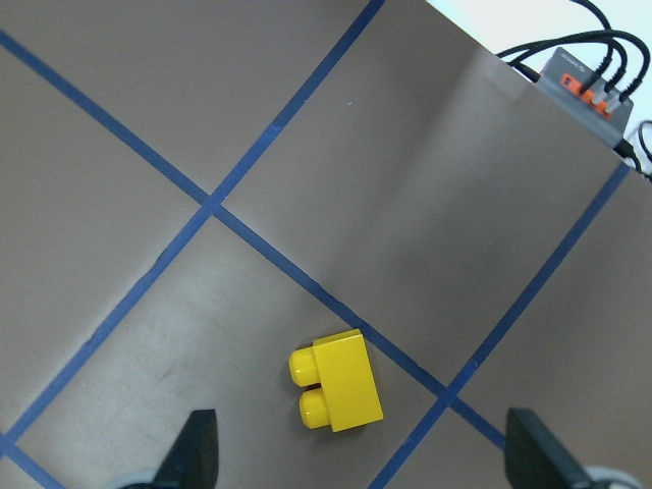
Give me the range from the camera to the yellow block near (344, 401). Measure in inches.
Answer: 13.3
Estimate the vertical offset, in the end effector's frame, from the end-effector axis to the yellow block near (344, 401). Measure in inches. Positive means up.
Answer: -2.9
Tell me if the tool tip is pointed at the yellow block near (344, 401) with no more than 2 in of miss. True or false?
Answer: false
